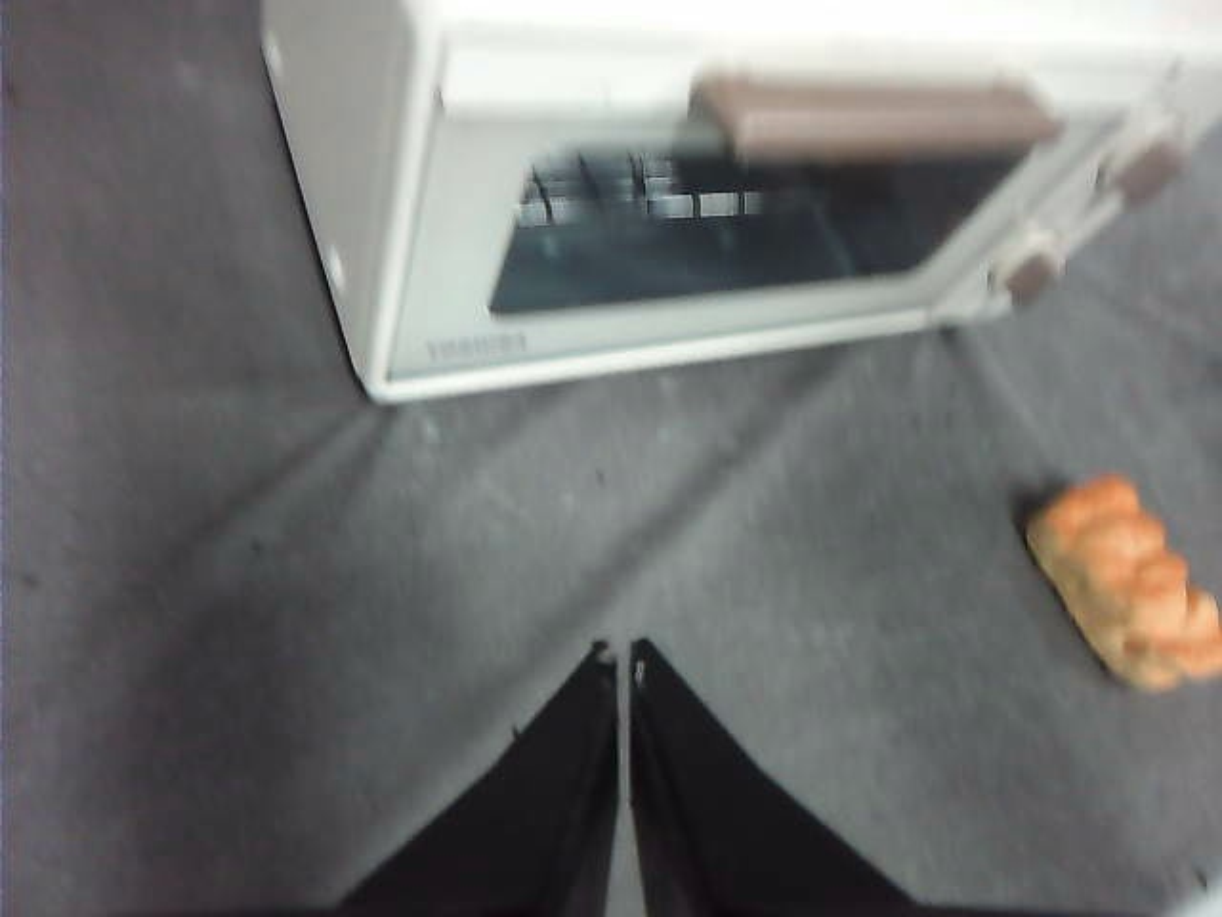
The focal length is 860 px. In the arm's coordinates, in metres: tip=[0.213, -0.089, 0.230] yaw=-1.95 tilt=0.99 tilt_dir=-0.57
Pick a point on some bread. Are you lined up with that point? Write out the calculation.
Bread: at (1152, 625)
Going straight down, the gripper lands at: (456, 876)
Gap right in the image ≈ 0.301 m
Gap up in the image ≈ 0.114 m
Image right, in the arm's axes = (cos(yaw), sin(yaw)) = (cos(-1.95), sin(-1.95)) = (-0.370, -0.929)
Image up, in the arm's axes = (-sin(yaw), cos(yaw)) = (0.929, -0.370)
Move = gap right · image right + gap up · image up = 0.301 · (-0.370, -0.929) + 0.114 · (0.929, -0.370) = (-0.005, -0.322) m
Goal = tip + move = (0.213, -0.089) + (-0.005, -0.322) = (0.208, -0.411) m
Length of the move = √((-0.005)² + (-0.322)²) = 0.322 m
Lined up (within 0.02 m)? 0.322 ≥ 0.02, so no
